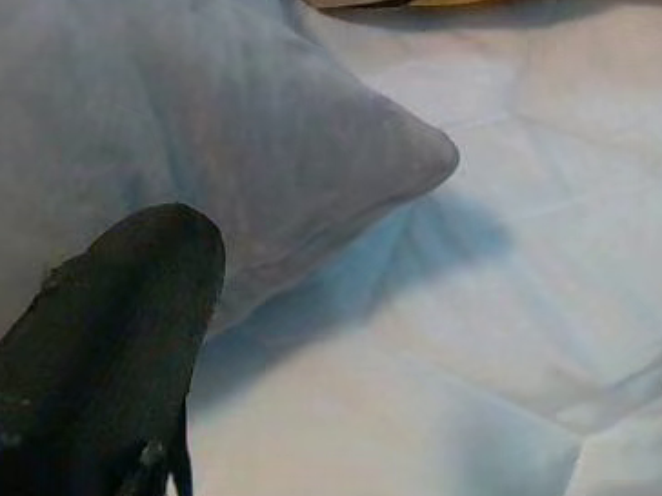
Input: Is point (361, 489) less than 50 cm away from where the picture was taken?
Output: Yes.
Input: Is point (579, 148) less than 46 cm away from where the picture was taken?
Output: Yes.
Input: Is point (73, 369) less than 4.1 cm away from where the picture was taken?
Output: No.
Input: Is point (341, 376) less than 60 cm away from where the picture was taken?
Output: Yes.
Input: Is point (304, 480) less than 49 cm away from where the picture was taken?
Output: Yes.
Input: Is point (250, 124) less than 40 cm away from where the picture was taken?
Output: Yes.
